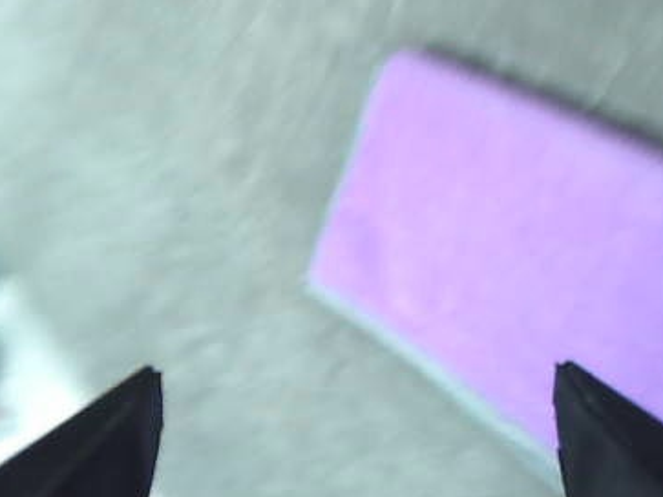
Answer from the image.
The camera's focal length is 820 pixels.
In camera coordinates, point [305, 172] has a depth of 16.9 inches.
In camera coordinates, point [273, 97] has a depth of 17.8 inches.
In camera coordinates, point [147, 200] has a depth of 20.9 inches.
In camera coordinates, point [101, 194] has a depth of 22.5 inches.
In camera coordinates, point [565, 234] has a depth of 12.0 inches.
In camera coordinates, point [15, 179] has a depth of 26.4 inches.
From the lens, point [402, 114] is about 14.0 inches away.
